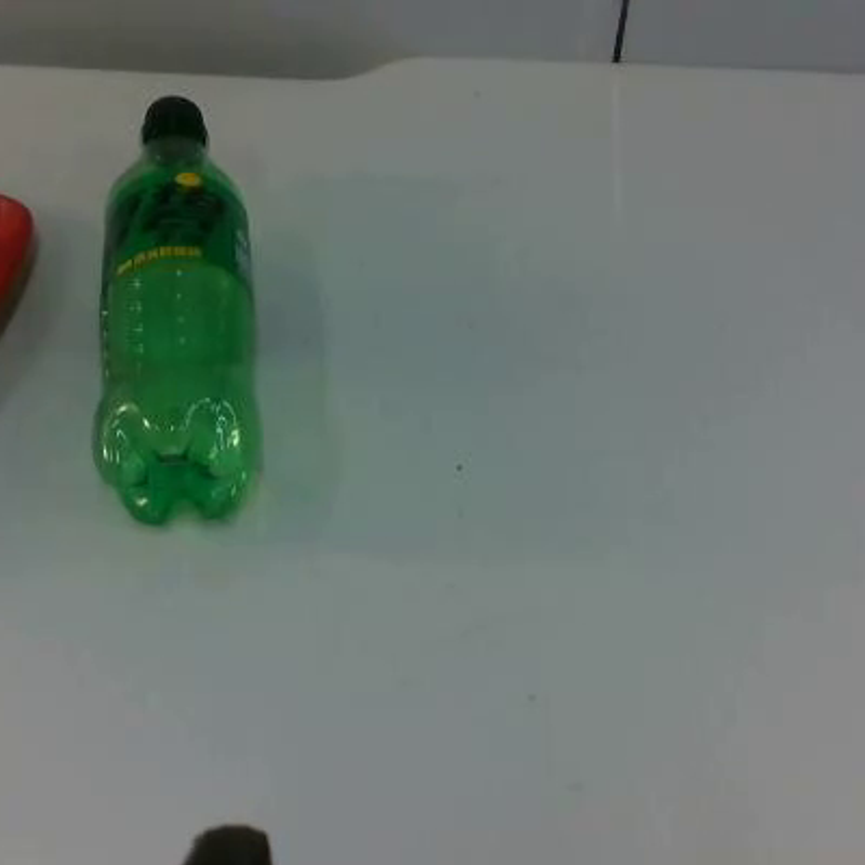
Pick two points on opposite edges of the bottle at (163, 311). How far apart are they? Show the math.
Physical size ≈ 6.0 cm
Edge pixels: (102, 311), (254, 311)
Size in pixels = 254 − 102 = 152 px
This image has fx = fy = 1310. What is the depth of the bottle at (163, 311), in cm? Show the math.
Distance = focal length × physical size / size in pixels = 1310 × 6.0 / 152 = 51.7 cm
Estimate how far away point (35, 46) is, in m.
0.76
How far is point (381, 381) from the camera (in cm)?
56.6
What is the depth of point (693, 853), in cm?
42.1
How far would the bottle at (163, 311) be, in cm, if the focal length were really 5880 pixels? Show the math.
Distance = focal length × physical size / size in pixels = 5880 × 6.0 / 152 = 232.1 cm
